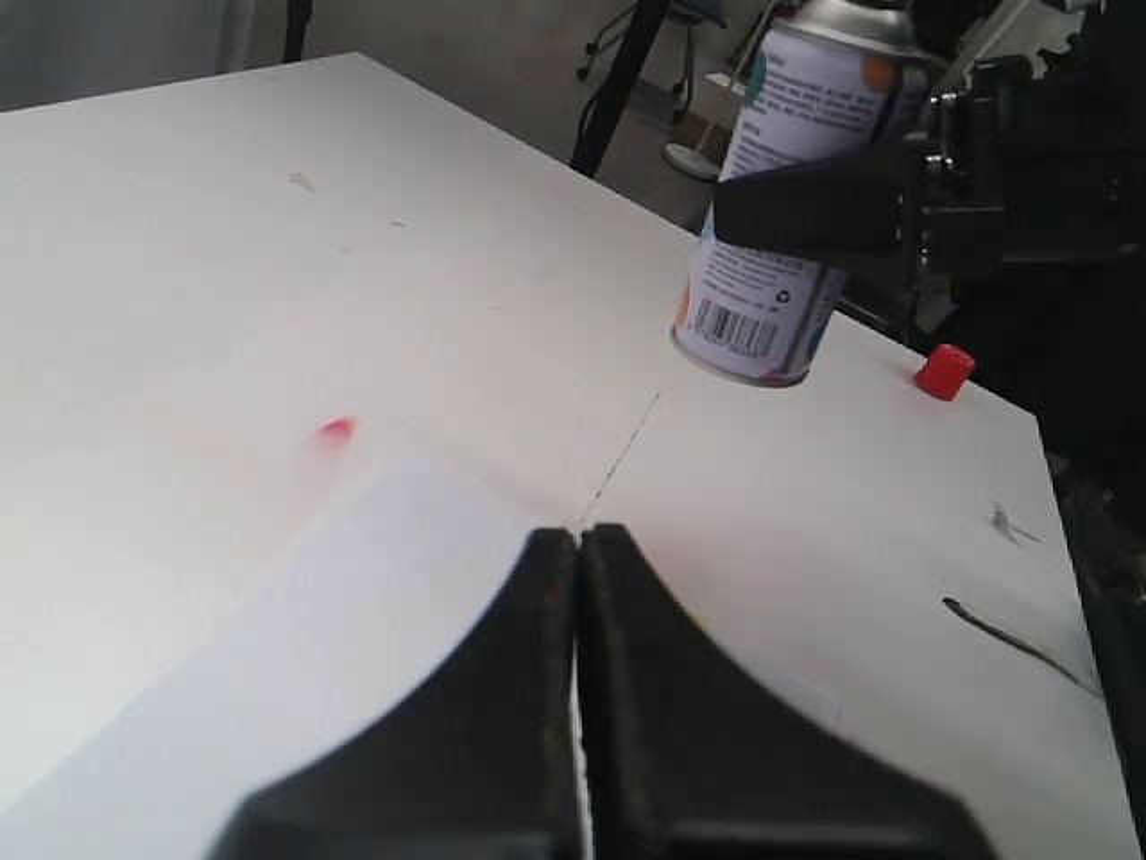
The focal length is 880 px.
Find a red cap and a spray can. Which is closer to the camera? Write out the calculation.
Red cap: pixel (944, 368), depth ≈ 71.5 cm
Spray can: pixel (742, 309), depth ≈ 28.2 cm
Depths: 28.2 < 71.5
Closer: spray can
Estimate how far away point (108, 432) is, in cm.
36.7
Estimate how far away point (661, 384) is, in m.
0.571
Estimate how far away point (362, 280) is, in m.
0.532
